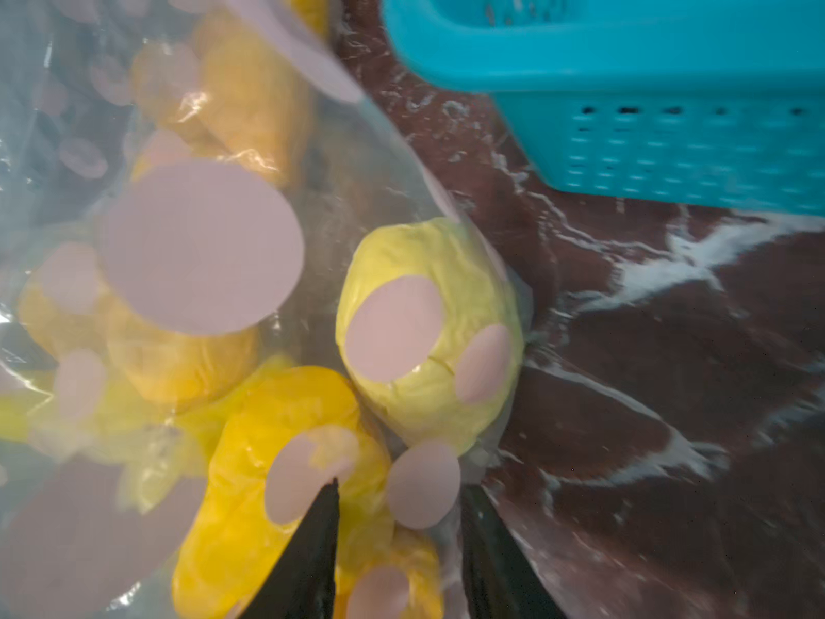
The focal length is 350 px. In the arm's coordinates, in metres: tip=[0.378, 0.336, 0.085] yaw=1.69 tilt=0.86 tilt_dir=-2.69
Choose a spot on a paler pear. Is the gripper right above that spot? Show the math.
Paler pear: pixel (426, 321)
Spot straight below the gripper: (452, 477)
Offset right in the image ≈ 0.010 m, ignoring height (the point only appears left of the landing spot because of the viewpoint)
Offset up in the image ≈ 0.045 m
Image right, in the arm's axes = (cos(yaw), sin(yaw)) = (cos(1.69), sin(1.69)) = (-0.119, 0.993)
Image up, in the arm's axes = (-sin(yaw), cos(yaw)) = (-0.993, -0.119)
Move = offset right * image right + offset up * image up = 0.010 * (-0.119, 0.993) + 0.045 * (-0.993, -0.119) = (-0.046, 0.005) m
New position = tip + move = (0.378, 0.336) + (-0.046, 0.005) = (0.332, 0.341) m
Distance to move = sqrt((-0.046)^2 + 0.005^2) = 0.046 m
Lined up (within 0.02 m)? 0.046 >= 0.02, so no
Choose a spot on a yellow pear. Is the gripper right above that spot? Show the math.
Yellow pear: pixel (372, 517)
Spot straight below the gripper: (452, 477)
Offset right in the image ≈ -0.009 m
Offset up in the image ≈ -0.004 m
Image right, in the arm's axes = (cos(yaw), sin(yaw)) = (cos(1.69), sin(1.69)) = (-0.119, 0.993)
Image up, in the arm's axes = (-sin(yaw), cos(yaw)) = (-0.993, -0.119)
Move = offset right * image right + offset up * image up = -0.009 * (-0.119, 0.993) + (-0.004) * (-0.993, -0.119) = (0.005, -0.008) m
New position = tip + move = (0.378, 0.336) + (0.005, -0.008) = (0.383, 0.328) m
Distance to move = sqrt(0.005^2 + (-0.008)^2) = 0.009 m
Lined up (within 0.02 m)? 0.009 < 0.02, so yes
